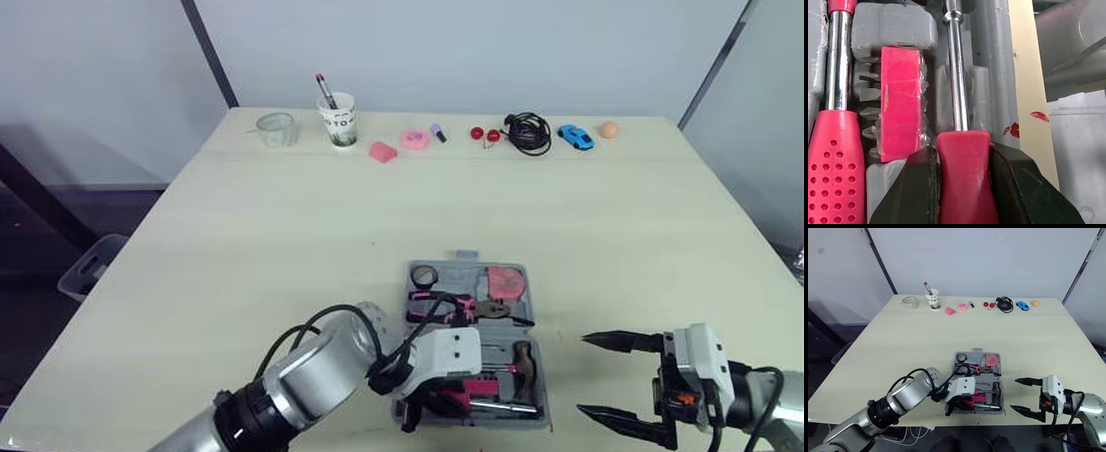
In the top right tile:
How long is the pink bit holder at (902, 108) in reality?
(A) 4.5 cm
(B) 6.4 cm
(A) 4.5 cm
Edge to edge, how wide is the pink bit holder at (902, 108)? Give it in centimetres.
1.5 cm
